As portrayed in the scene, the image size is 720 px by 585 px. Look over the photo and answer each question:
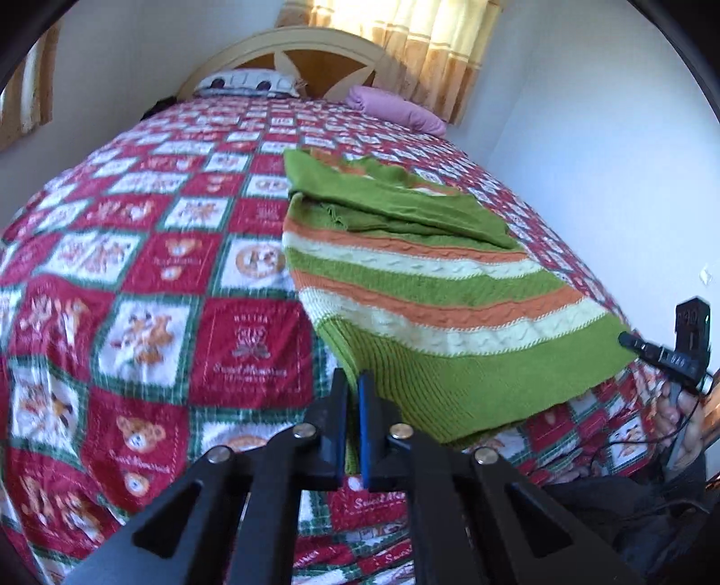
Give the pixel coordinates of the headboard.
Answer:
(293, 50)

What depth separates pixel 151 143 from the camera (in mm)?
439

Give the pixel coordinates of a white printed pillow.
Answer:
(250,83)

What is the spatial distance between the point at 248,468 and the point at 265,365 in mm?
134

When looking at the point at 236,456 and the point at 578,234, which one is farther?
the point at 578,234

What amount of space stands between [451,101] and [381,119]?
2.808ft

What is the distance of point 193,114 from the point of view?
2.252 ft

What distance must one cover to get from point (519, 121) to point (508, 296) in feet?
7.913

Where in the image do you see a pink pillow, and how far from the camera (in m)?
[396,110], 1.219 m

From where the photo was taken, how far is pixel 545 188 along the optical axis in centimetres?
153.5

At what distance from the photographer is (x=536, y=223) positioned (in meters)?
0.737

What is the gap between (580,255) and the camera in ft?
4.325

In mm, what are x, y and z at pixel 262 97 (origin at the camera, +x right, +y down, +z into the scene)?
(-481, -1127, 1110)

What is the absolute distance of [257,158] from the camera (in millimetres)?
454

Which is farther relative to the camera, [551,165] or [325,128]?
[551,165]

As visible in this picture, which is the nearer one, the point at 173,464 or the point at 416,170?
the point at 173,464

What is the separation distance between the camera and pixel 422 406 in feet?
0.507

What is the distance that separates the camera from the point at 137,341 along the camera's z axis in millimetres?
169

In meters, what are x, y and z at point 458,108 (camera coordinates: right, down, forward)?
(0.829, -1.543, 1.607)

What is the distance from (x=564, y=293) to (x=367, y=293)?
30.7 centimetres
